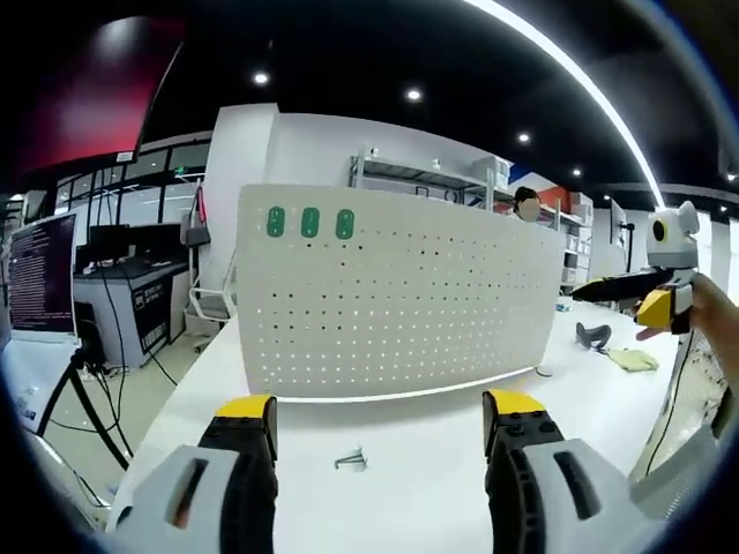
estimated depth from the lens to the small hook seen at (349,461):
0.27 metres
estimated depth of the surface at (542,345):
0.53 metres
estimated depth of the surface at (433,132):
2.77 metres
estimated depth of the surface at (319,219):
0.34 metres
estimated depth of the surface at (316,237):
0.35 metres
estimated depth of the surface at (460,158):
2.93 metres
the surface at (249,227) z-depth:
0.32 metres
